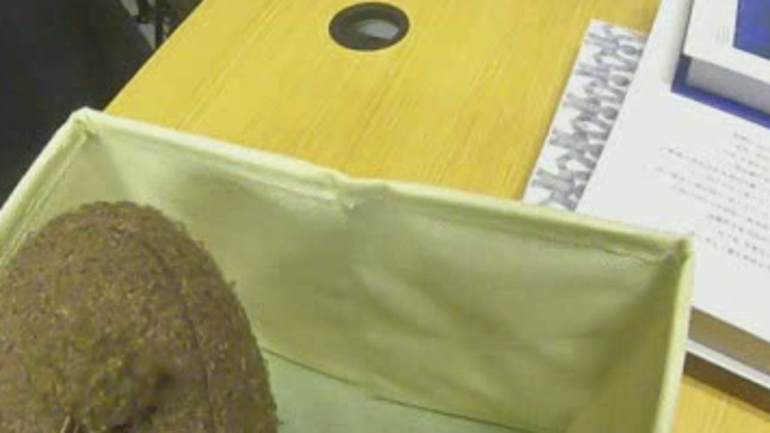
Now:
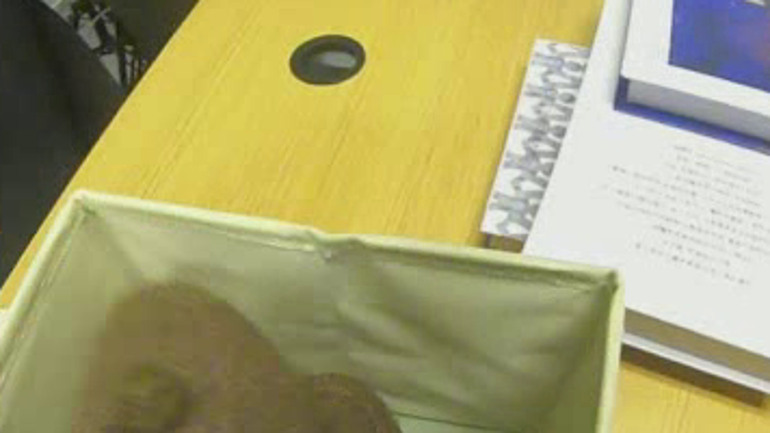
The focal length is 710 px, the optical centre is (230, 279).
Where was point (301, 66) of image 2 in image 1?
[341, 31]
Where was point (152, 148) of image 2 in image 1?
[175, 102]
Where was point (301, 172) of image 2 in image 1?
[331, 137]
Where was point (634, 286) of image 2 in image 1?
[700, 263]
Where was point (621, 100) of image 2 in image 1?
[680, 82]
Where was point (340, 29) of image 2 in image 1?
out of view
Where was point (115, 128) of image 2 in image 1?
[139, 81]
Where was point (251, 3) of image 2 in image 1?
out of view
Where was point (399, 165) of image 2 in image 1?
[436, 138]
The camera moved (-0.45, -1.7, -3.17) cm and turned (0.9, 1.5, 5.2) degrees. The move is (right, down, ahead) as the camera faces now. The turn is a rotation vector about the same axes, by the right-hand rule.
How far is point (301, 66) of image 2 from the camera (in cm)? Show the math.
Match in image 1: (341, 31)
Lens distortion: too large to triangulate
Estimated depth ~ 52.3 cm
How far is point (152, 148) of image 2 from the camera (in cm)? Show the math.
Match in image 1: (175, 102)
Lens distortion: too large to triangulate
Estimated depth ~ 53.0 cm
